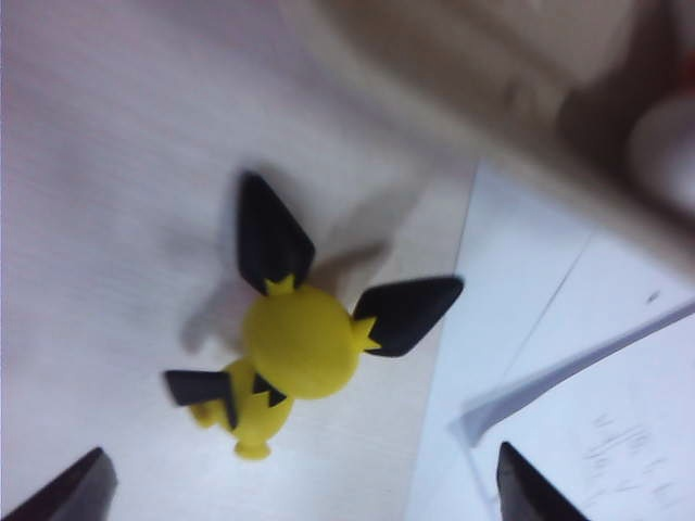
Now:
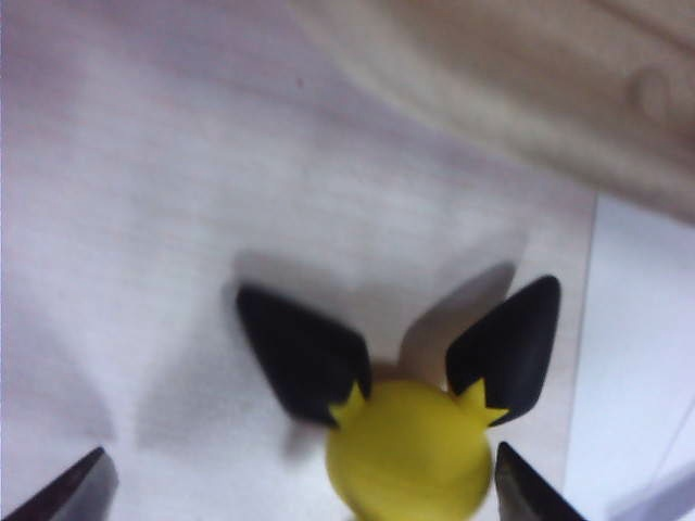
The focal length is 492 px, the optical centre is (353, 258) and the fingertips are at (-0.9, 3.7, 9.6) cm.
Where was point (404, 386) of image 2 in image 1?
[322, 295]
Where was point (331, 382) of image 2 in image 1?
[279, 266]
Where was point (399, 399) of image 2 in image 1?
[314, 301]
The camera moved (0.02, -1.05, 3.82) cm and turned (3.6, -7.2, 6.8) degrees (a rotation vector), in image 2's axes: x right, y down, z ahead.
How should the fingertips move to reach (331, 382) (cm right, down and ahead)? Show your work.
Same point in image 1: (279, 266)
Lens distortion: small
Without the rotation = (279, 266) rotated by (-3.6, 7.2, -6.8) degrees = (344, 302)
Shift in y = 302 - 382 = -80 px
Pixels from centre = 302 - 258 = 44 px
Depth = (focal length × move down - pixels from centre × move ahead) / shift = (492 × (-1.05) - 44 × 3.82) / (-80) = (-516.6 - 168.08) / (-80) = -684.68 / (-80) = 8.6 cm
Right of the camera = (x - centre x) × depth / focal length = (331 - 353) × 8.6 / 492 = -0.4 cm
Down from the camera = (y - centre y) × depth / focal length = (382 - 258) × 8.6 / 492 = 2.2 cm
From the fingertips = (right, down, depth) - fingertips = (-0.4, 2.2, 8.6) - (-0.9, 3.7, 9.6) = (0.5, -1.5, -1.0) cm
Would closing now pinch that exact spot? no
